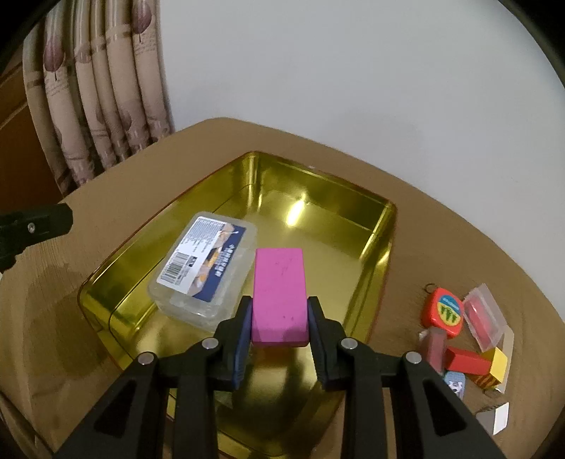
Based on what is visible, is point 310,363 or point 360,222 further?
point 360,222

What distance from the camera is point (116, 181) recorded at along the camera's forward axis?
27.8 centimetres

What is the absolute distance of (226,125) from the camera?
1.467 feet

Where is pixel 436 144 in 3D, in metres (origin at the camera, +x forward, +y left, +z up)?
(0.260, -0.244, 0.146)

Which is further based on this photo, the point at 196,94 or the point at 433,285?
the point at 196,94

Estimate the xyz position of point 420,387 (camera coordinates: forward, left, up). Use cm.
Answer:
(4.8, -4.5, -4.9)

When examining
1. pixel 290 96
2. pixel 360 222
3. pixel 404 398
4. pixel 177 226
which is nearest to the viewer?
pixel 404 398

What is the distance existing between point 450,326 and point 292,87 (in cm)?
44.4

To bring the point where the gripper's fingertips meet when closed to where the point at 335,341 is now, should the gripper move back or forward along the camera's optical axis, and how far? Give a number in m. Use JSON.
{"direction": "back", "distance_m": 0.049}

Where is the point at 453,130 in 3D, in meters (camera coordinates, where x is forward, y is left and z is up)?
(0.225, -0.257, 0.162)

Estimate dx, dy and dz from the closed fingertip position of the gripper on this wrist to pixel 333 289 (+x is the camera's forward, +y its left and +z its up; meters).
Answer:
(0.070, -0.047, -0.013)

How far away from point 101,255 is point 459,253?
1.523ft

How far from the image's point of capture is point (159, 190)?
0.877 ft

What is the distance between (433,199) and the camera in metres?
0.316

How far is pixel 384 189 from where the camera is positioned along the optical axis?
31.8 cm

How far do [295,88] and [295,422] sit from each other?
47.6cm

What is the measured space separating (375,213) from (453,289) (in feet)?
0.459

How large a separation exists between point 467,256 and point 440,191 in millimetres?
128

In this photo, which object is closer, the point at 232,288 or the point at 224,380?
the point at 224,380

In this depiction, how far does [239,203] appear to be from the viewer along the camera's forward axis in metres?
0.261

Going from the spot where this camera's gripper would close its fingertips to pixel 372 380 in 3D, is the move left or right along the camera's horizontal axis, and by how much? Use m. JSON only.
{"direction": "right", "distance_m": 0.027}

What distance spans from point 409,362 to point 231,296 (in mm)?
130

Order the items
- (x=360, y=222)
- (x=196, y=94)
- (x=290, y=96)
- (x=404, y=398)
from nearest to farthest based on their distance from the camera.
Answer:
(x=404, y=398) < (x=360, y=222) < (x=290, y=96) < (x=196, y=94)

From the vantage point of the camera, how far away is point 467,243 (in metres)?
0.255

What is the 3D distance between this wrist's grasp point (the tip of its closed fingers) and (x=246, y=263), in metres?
0.061

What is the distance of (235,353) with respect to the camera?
2.88 inches

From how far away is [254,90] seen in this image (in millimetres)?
391
